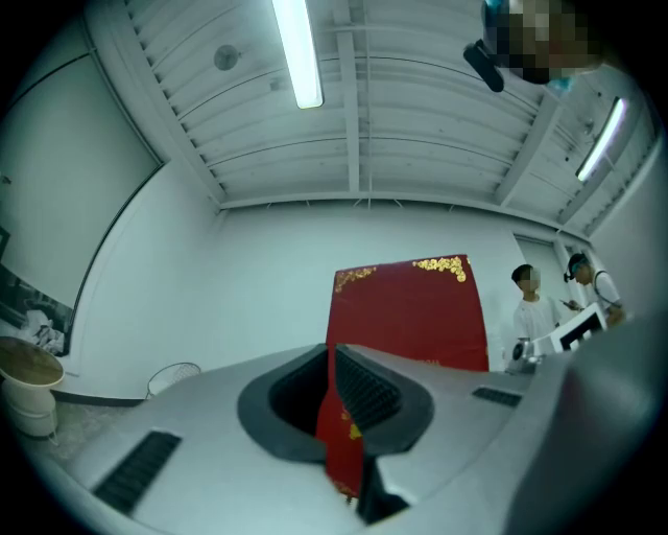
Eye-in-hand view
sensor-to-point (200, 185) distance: 151 cm
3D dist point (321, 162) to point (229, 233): 144 cm
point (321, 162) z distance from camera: 148 cm
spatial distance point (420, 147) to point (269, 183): 173 cm
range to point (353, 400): 8 cm
